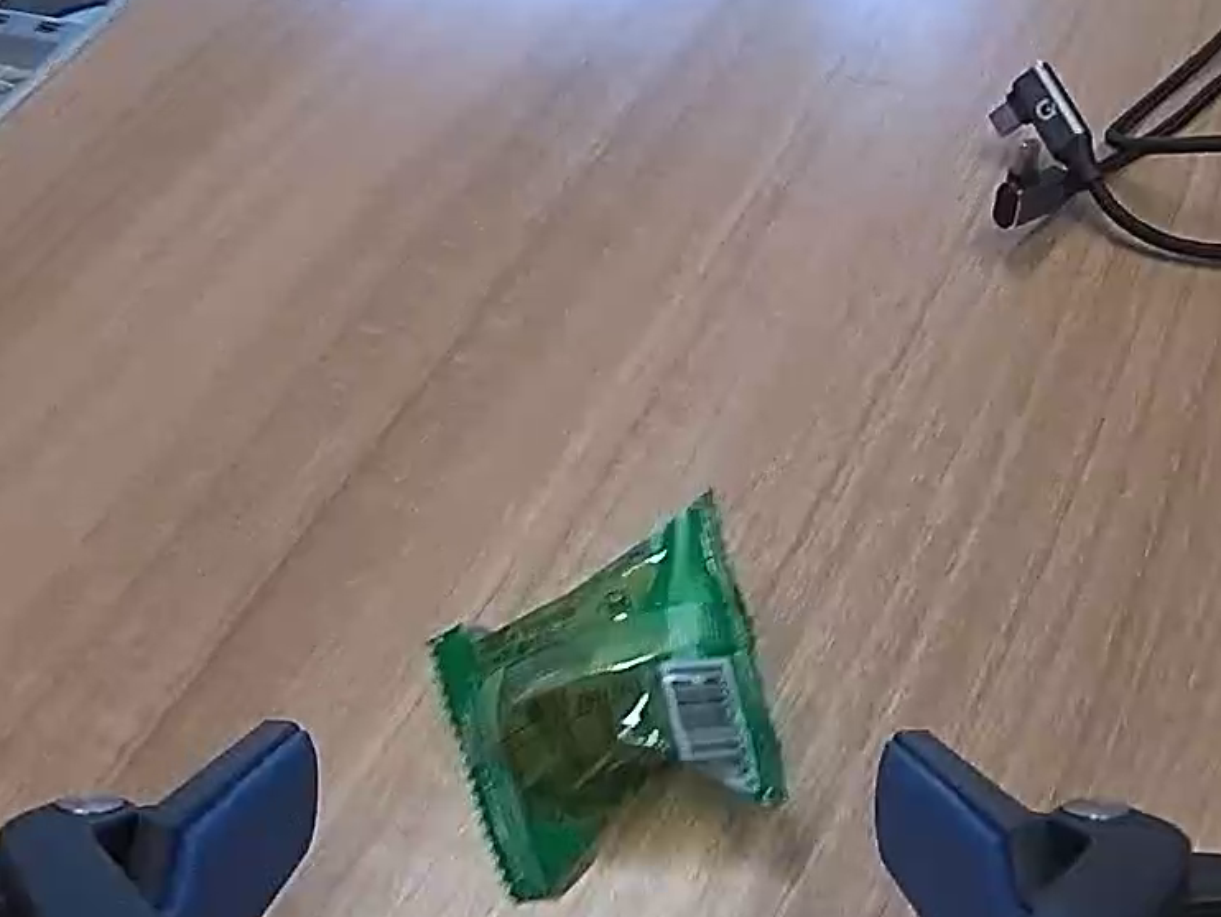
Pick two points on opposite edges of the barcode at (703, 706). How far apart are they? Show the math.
Physical size ~ 1.9 cm
Opposite edges: (694, 660), (718, 778)
Size in pixels = sqrt((718 - 694)**2 + (778 - 660)**2) = 120 px
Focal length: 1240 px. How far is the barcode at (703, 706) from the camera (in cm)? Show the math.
Distance = focal length * physical size / size in pixels = 1240 * 1.9 / 120 = 19.6 cm
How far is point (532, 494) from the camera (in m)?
0.255
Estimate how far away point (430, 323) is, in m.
0.289
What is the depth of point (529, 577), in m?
0.243
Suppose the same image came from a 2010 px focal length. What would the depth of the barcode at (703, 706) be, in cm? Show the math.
Distance = focal length * physical size / size in pixels = 2010 * 1.9 / 120 = 31.8 cm
